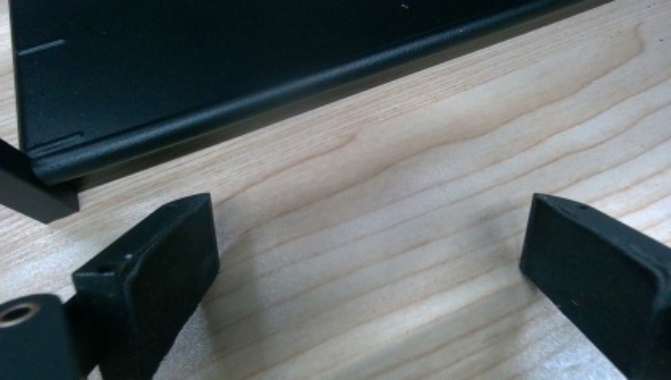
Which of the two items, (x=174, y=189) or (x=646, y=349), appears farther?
(x=174, y=189)

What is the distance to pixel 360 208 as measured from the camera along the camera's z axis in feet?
0.467

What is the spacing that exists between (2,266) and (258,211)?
104 millimetres

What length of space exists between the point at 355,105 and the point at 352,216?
54 millimetres

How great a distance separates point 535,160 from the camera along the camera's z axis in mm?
147

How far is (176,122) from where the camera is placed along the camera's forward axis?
136 mm

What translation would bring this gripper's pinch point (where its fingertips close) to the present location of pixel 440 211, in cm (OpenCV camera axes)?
(3.4, 0.1, 2.8)

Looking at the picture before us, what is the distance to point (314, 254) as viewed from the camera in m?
0.136

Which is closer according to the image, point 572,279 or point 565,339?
point 572,279

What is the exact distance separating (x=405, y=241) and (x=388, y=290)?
0.020m

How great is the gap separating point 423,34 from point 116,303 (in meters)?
0.145

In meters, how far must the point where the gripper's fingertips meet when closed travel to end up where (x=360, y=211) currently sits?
0.028

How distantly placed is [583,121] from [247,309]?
165 mm

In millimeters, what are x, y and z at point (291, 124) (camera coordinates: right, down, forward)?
(-20, -30, 157)

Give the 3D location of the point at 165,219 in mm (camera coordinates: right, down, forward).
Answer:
(-41, 7, 83)

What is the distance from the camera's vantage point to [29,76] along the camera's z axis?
0.485 ft

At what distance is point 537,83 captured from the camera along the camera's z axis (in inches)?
6.33

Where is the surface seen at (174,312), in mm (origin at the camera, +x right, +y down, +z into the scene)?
(-38, 29, 80)

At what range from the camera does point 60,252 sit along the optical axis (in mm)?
139

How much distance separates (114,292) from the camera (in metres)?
0.063

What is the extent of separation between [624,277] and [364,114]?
0.370ft

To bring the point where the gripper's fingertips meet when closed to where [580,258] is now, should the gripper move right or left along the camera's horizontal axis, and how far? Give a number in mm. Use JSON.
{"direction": "right", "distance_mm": 48}

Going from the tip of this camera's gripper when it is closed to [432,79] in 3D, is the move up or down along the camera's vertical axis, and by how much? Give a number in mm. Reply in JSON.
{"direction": "up", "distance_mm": 60}

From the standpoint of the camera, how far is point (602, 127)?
0.499 feet

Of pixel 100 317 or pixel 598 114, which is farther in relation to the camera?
pixel 598 114
